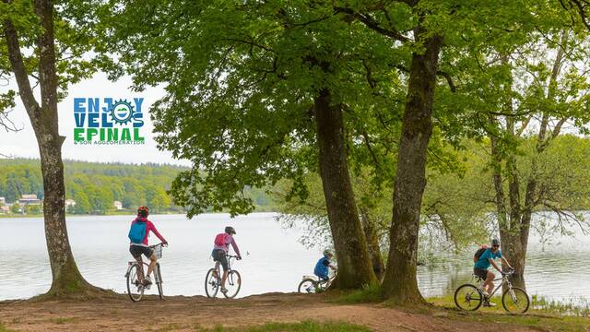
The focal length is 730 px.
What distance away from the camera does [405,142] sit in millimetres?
16656

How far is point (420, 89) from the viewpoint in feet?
54.5

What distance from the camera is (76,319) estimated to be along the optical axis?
13766 mm

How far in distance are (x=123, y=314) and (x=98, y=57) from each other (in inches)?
455

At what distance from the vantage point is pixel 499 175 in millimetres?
31875

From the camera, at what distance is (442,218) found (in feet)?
121

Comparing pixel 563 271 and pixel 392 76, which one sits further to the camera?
pixel 563 271

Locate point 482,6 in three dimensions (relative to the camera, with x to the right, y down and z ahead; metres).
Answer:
(3.76, -3.19, 14.55)

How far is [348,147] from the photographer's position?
80.7 ft

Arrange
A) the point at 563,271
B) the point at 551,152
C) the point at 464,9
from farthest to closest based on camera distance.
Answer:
the point at 563,271, the point at 551,152, the point at 464,9

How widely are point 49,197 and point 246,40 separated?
698 centimetres

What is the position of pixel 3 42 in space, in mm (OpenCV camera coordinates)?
(-9317, -3930, 23156)

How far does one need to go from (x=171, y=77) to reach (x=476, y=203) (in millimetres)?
18244

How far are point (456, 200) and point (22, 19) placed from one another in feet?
77.3

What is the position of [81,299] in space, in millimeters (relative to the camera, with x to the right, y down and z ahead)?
(-5513, 3441, 18734)

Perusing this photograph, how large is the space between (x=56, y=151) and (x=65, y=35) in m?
4.50

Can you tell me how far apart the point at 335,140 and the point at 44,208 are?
822 cm

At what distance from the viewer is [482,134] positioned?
23.1m

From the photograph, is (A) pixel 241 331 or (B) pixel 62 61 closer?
(A) pixel 241 331

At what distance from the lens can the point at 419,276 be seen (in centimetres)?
4453

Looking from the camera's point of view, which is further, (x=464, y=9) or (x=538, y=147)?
(x=538, y=147)

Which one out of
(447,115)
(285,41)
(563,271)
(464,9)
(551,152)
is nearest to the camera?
(464,9)

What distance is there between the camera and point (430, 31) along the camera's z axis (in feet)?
48.1
